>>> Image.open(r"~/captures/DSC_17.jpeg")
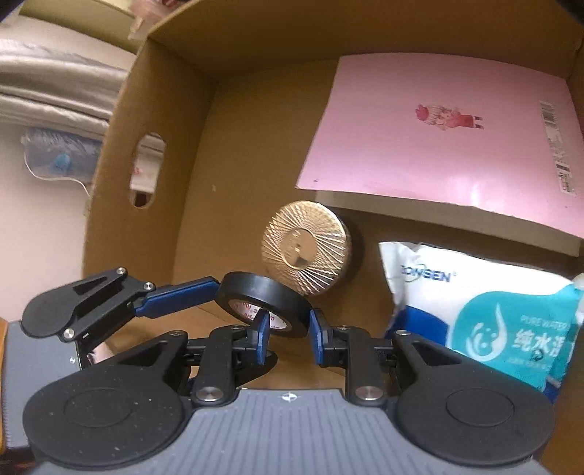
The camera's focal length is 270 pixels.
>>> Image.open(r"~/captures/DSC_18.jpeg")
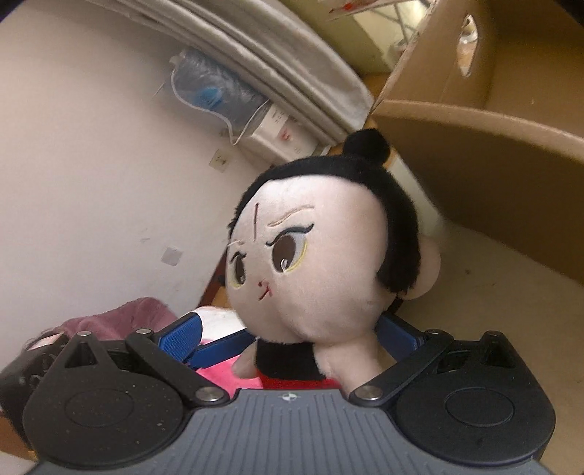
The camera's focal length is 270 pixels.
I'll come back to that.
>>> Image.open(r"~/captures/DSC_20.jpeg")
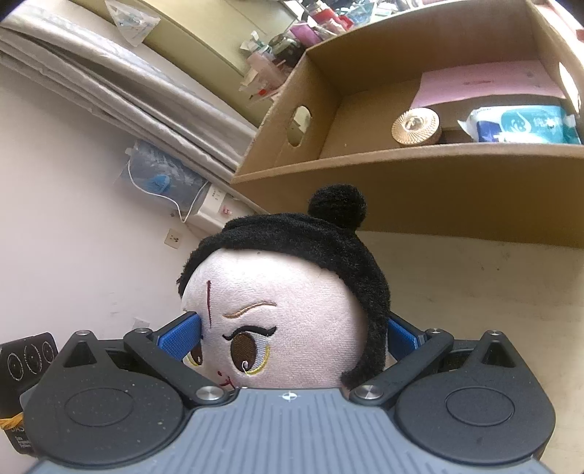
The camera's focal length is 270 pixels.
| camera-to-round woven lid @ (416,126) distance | 25 centimetres |
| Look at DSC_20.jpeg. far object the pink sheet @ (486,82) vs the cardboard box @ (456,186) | the pink sheet |
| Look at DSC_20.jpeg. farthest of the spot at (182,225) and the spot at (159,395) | the spot at (182,225) |
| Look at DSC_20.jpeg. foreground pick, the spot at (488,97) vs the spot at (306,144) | the spot at (488,97) |
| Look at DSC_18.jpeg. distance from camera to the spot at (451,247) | 18 centimetres |
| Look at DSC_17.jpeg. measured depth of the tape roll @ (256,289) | 13 centimetres |
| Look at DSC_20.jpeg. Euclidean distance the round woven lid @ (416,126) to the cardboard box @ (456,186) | 12 centimetres |
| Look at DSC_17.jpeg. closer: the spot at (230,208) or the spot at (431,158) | the spot at (431,158) |
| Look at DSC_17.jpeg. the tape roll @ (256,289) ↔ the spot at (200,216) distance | 18 centimetres |
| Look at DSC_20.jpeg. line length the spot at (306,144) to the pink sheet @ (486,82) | 28 centimetres |
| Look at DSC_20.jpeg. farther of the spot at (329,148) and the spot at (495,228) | the spot at (329,148) |
